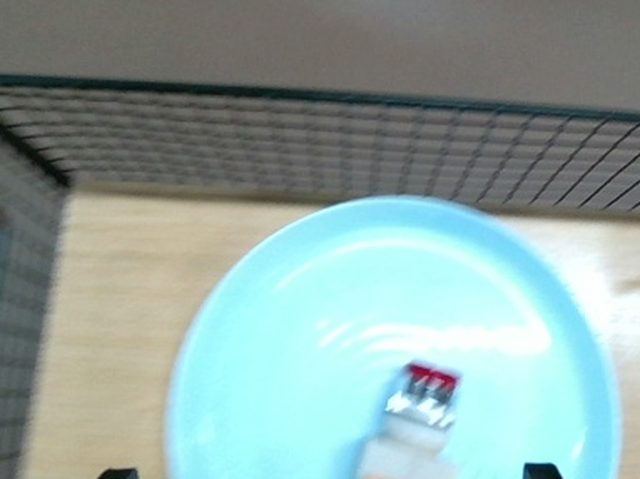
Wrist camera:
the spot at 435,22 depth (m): 0.514
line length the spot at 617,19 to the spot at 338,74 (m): 0.238
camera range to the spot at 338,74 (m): 0.502
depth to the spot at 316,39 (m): 0.510
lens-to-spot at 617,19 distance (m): 0.515
